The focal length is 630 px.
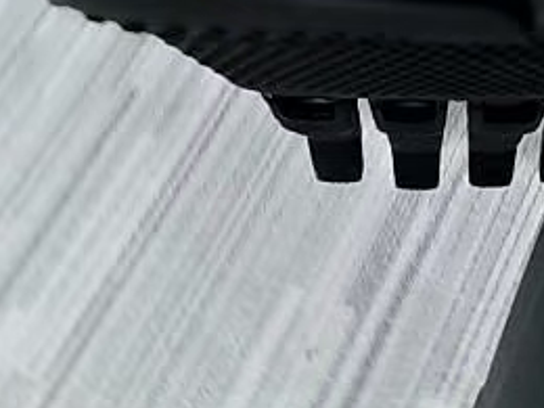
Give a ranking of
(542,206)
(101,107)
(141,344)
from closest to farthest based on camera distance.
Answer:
(542,206), (141,344), (101,107)

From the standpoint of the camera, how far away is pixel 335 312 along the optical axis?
0.70 metres

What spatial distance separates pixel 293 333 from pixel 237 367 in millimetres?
72

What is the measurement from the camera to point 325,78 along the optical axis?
0.293 feet

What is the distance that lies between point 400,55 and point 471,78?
1.0 cm

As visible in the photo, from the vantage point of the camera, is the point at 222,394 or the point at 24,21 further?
the point at 24,21

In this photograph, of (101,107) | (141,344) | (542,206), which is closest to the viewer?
(542,206)

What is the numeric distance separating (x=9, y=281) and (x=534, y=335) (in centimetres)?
93.1

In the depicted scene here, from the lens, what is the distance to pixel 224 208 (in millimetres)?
831

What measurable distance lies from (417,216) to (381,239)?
4.8 centimetres

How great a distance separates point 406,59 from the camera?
7.7 cm

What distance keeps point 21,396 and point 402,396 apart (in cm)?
45.7

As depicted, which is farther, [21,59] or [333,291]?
[21,59]

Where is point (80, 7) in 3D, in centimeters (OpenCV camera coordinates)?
(-1.8, -1.9, 7.3)

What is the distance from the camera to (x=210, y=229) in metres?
0.82

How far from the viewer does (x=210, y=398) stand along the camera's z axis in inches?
28.23

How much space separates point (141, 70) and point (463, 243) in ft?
1.84

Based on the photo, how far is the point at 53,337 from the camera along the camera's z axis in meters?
0.85

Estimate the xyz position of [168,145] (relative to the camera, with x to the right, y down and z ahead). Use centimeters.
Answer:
(-12.9, -7.4, 92.1)

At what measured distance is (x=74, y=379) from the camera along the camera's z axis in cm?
80.6

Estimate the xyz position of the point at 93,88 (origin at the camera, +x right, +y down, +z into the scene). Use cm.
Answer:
(-24.2, -16.0, 103.3)

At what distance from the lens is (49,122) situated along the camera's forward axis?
1.04 meters
